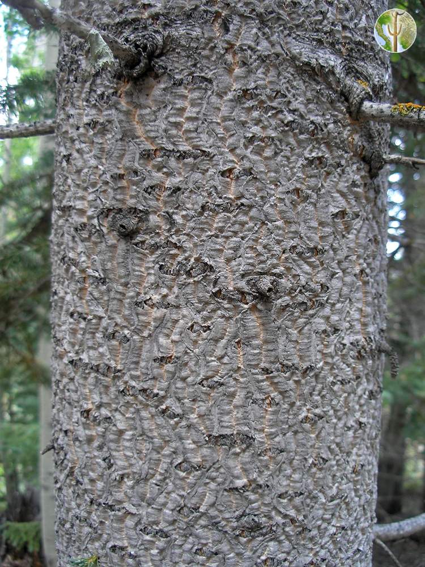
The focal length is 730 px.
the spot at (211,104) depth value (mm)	659
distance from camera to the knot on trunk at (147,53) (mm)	649
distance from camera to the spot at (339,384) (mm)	697
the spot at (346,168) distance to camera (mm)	696
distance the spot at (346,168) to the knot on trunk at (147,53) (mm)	215
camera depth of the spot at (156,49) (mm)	652
